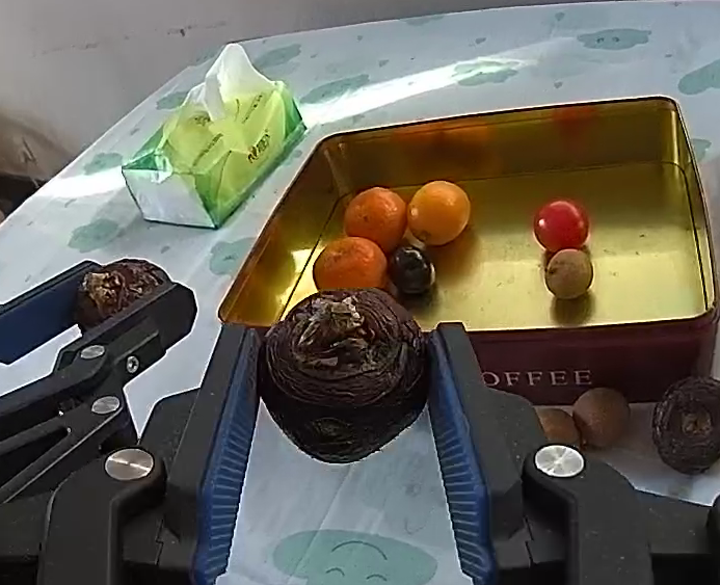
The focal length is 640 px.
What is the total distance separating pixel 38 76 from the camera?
1.54 metres

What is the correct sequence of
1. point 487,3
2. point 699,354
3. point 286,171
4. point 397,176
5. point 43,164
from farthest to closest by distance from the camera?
point 43,164 → point 487,3 → point 286,171 → point 397,176 → point 699,354

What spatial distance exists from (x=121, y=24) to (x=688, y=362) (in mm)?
1282

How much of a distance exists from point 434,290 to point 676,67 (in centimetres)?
28.1

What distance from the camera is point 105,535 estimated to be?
68 mm

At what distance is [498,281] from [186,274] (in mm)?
222

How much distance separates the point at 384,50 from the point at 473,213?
0.31m

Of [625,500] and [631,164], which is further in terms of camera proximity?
[631,164]

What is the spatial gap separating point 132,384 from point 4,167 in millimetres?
2258

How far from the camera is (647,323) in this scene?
231 mm

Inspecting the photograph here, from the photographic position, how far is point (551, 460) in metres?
0.08

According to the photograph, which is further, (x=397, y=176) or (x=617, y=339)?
(x=397, y=176)

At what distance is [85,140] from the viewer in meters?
1.64

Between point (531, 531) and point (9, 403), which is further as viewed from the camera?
point (9, 403)

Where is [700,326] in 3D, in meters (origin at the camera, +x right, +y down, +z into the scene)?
(0.132, 0.018, 0.225)

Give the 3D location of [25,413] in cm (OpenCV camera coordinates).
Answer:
(-8.1, 3.3, 14.1)

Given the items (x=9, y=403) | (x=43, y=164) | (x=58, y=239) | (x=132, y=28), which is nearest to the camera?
(x=9, y=403)

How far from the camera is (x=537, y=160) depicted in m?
0.39

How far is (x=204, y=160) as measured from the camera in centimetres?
46.2

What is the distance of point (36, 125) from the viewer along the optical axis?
176.4cm

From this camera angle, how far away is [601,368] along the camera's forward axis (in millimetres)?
252

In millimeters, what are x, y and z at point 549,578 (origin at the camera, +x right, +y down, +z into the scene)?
(23, 36, 71)

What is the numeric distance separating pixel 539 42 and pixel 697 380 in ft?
1.35
